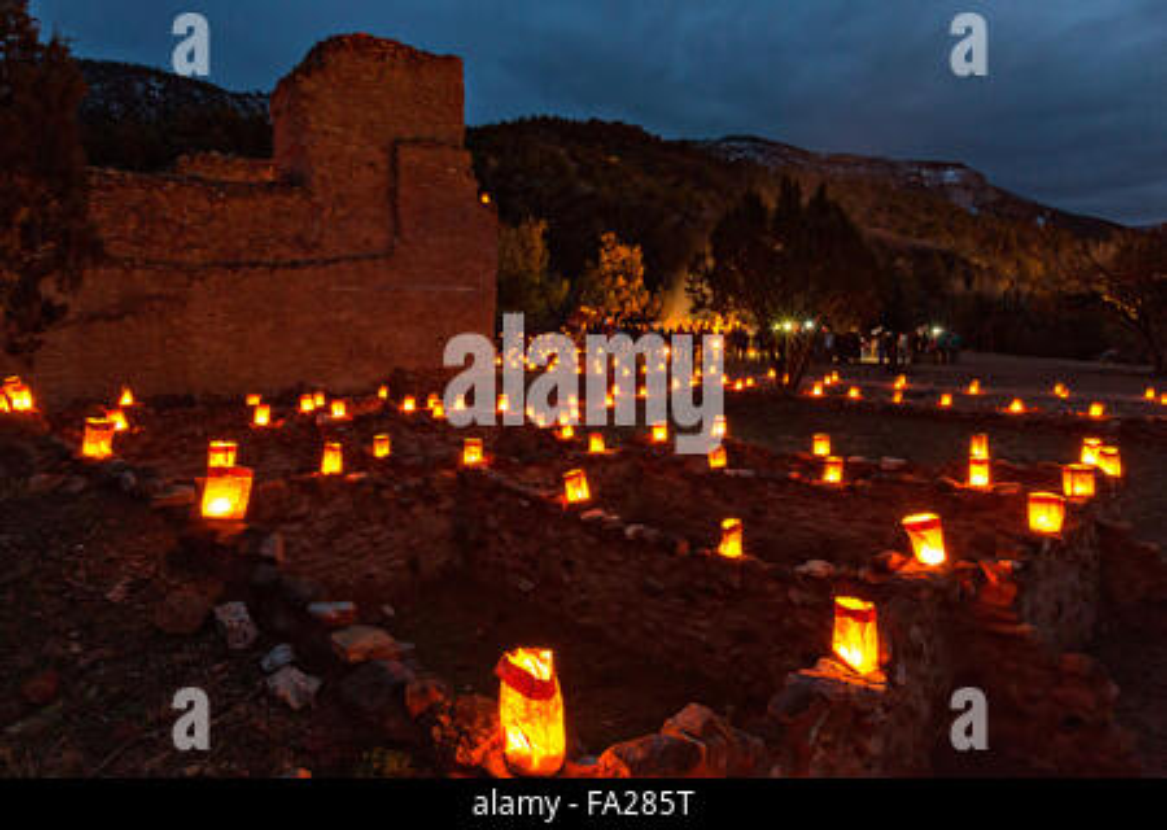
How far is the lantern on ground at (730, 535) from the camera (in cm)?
585.9
